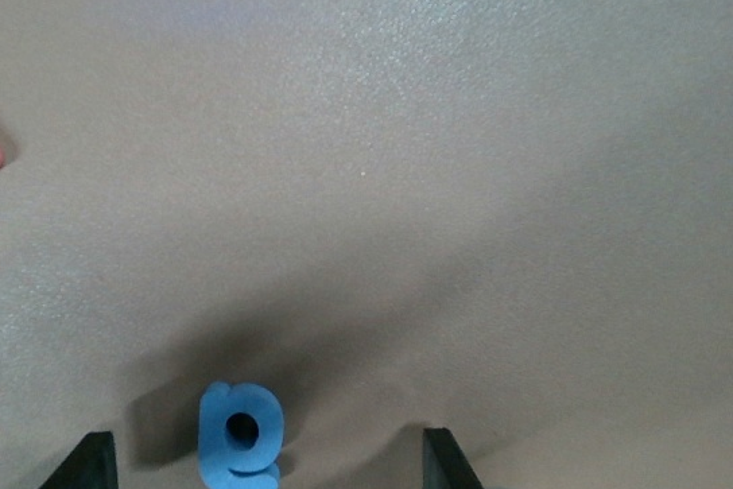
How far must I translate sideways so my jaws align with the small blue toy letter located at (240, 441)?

left: 8 mm

